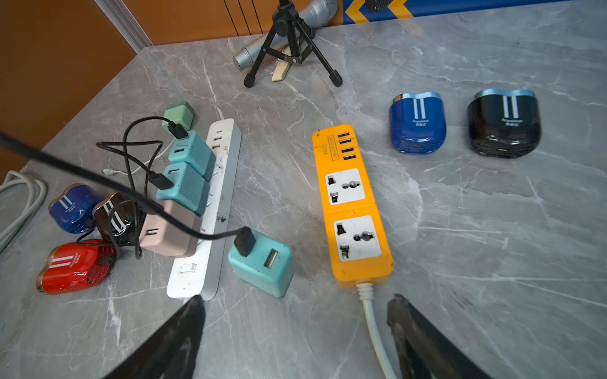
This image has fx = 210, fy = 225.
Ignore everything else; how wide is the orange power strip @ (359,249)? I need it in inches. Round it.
2 in
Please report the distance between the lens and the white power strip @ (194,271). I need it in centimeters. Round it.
21 cm
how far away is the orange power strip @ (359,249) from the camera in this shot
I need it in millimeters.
177 mm
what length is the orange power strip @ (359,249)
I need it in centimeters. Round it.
16 cm
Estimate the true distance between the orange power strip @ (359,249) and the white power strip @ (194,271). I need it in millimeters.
157 mm
